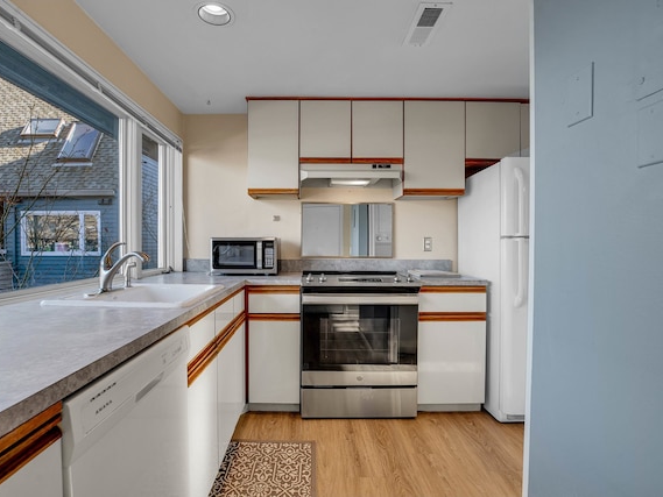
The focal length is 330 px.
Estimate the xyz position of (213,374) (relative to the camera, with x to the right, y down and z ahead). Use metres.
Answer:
(-0.57, 0.60, 1.56)

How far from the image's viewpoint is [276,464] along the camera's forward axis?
5.89 feet

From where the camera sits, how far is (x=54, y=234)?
60.4 inches

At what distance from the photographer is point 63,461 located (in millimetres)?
599

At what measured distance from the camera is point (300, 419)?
7.50 feet

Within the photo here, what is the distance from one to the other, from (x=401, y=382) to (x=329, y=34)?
2.23 m

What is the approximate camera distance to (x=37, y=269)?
1.46 m

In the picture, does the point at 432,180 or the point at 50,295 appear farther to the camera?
the point at 432,180

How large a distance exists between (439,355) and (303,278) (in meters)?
1.13

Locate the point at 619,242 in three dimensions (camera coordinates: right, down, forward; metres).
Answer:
(0.68, -0.01, 0.82)

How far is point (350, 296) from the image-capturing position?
2.29 meters

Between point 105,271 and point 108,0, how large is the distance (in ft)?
4.24

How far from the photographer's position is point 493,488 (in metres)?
1.70

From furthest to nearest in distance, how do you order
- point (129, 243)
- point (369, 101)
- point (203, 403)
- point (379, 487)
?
point (369, 101)
point (129, 243)
point (379, 487)
point (203, 403)

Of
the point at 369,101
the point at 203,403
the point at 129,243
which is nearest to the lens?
the point at 203,403

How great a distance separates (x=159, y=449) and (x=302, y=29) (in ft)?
6.56

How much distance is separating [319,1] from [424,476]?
8.04 ft

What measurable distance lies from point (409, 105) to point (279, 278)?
1.70 metres

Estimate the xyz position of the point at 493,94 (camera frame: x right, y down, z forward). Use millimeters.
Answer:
(1257, -1200, 2646)

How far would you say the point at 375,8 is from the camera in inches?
65.3

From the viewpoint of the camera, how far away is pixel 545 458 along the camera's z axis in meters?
1.05

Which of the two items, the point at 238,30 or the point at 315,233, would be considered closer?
the point at 238,30

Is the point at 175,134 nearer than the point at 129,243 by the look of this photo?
No
